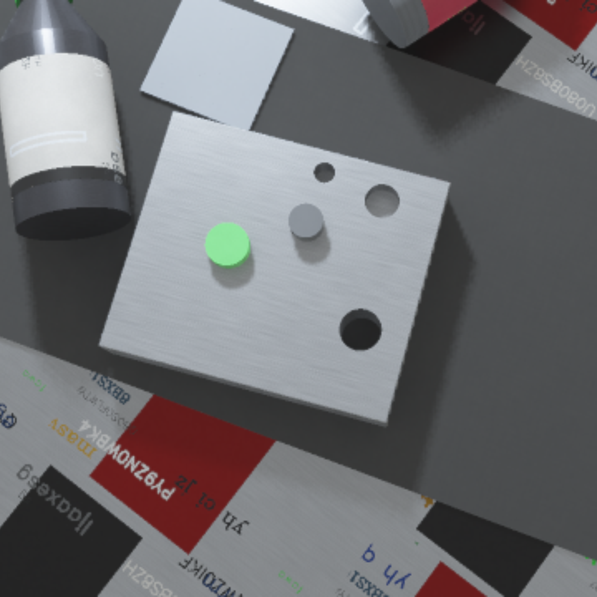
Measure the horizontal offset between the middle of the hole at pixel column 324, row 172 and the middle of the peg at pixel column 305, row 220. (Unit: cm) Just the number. 3.0
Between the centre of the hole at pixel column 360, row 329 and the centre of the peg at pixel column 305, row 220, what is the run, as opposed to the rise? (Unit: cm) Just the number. 6.2
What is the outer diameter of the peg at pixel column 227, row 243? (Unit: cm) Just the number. 2.3
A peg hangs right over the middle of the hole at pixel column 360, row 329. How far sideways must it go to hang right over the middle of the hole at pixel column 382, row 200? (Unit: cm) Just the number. 6.9
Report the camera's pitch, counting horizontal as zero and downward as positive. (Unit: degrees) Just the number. 79
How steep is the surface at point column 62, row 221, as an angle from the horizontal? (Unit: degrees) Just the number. 90
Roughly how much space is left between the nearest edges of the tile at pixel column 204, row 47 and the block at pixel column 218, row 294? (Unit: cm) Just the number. 0.6
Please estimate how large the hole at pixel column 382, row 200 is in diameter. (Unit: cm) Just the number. 1.8
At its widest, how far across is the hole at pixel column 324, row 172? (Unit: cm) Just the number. 1.1
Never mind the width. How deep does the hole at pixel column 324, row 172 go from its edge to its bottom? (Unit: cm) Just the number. 1.5
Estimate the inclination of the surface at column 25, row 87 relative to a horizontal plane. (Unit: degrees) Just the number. 17
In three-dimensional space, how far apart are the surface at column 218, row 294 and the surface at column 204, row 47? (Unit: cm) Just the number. 15.0
